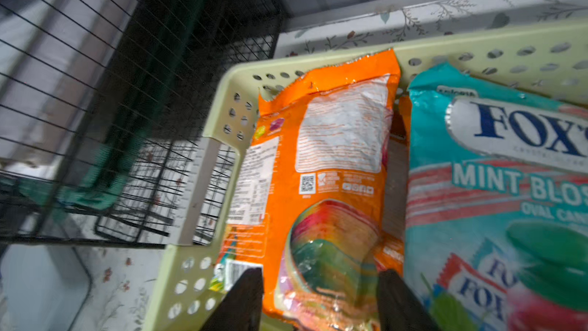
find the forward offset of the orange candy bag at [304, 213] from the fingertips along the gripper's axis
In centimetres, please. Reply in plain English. In the pointing direction, the distance still to close between the jaws and the orange candy bag at [304, 213] is 4.2 centimetres.
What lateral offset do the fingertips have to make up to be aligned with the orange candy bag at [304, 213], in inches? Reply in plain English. To line the gripper up with the orange candy bag at [304, 213], it needs to move 0.4 inches to the left.
